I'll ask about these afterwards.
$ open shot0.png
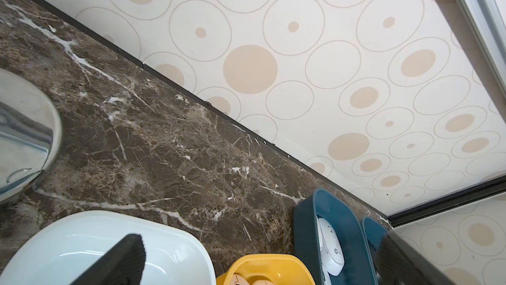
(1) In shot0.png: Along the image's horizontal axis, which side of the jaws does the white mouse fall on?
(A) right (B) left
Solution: A
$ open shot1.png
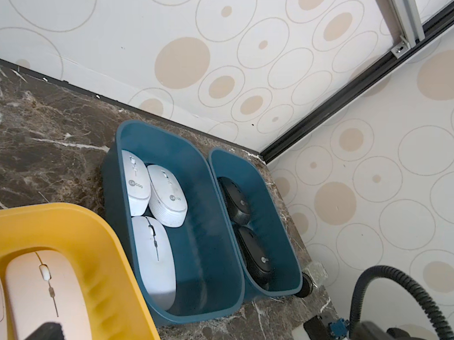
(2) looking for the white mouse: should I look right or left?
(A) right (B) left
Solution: B
